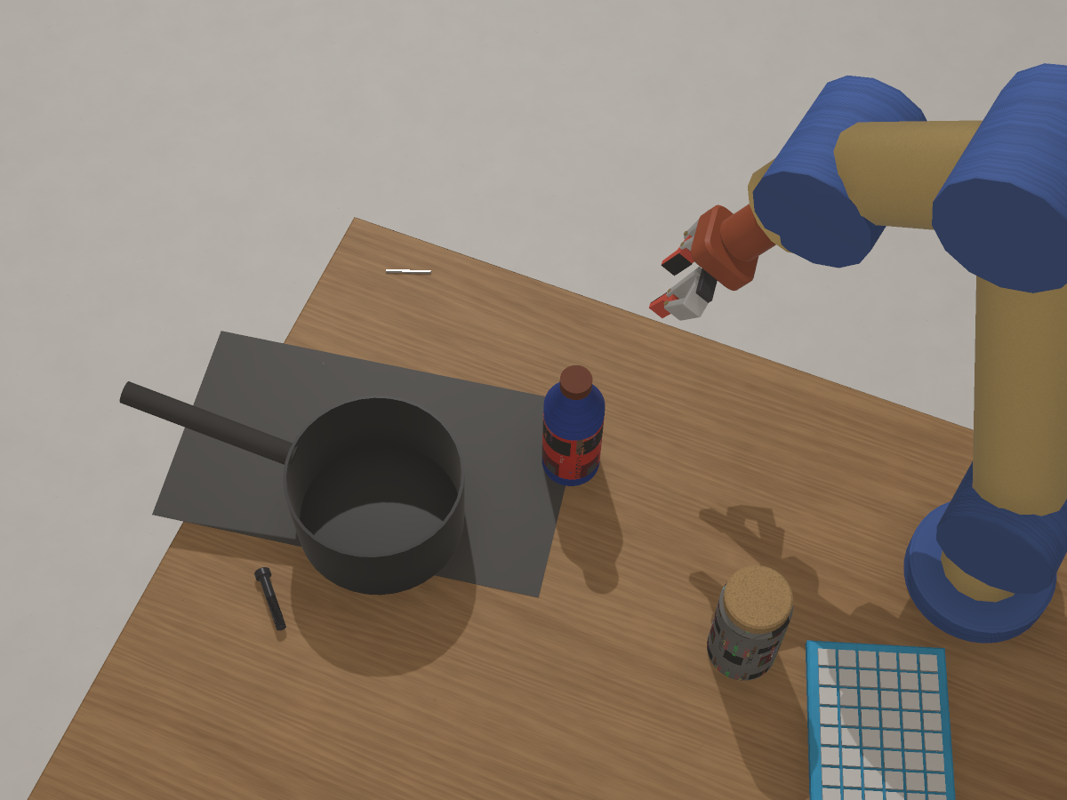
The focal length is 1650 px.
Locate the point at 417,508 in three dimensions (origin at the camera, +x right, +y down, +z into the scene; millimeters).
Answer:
(-115, 108, 1628)

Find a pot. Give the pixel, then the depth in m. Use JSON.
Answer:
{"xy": [355, 484], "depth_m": 1.640}

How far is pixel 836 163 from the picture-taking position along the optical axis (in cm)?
129.4

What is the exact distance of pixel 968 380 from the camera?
8.231ft

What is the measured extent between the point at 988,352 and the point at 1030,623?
408 millimetres

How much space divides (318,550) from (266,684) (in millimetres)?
137

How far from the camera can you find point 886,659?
5.065ft

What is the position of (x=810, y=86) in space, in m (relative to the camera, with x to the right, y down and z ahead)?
(0.468, -0.530, 2.787)

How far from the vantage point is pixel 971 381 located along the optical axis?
250.8 cm

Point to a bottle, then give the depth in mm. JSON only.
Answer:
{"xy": [573, 428], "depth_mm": 1544}

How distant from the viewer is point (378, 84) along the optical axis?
277.8cm

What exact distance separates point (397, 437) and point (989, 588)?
58.8 cm

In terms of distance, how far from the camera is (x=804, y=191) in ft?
4.290

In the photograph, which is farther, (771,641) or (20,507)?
(20,507)

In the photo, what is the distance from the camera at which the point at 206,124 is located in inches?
107.60

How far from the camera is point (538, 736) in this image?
1521 millimetres

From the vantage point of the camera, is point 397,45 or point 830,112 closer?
point 830,112

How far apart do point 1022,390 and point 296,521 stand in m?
0.657

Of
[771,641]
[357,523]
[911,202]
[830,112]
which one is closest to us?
[911,202]
